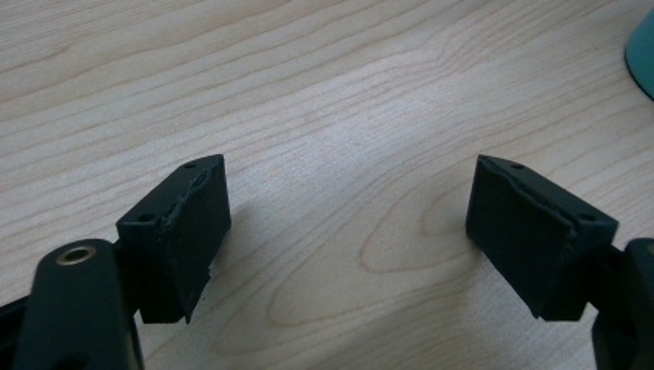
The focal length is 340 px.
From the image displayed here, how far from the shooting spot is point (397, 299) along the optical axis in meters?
0.097

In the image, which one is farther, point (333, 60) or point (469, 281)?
point (333, 60)

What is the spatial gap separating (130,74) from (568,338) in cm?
17.3

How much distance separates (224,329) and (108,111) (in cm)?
9.1

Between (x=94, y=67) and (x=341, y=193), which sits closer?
(x=341, y=193)

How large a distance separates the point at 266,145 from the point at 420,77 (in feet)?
0.217

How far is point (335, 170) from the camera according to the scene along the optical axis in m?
0.114

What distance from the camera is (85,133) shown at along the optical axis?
0.390 ft

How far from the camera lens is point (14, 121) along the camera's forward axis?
0.121m

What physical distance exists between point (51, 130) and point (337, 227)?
0.108 m

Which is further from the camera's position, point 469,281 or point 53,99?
point 53,99

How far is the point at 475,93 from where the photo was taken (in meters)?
0.129

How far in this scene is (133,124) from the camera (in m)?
0.121

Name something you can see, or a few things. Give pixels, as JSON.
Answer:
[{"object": "cup", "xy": [642, 47]}]

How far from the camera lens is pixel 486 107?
0.413 ft

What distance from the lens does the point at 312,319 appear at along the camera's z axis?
94 mm

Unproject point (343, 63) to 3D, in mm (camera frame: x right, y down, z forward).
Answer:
(6, -49, 134)

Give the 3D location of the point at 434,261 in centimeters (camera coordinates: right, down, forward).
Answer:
(3.2, 2.3, 10.2)
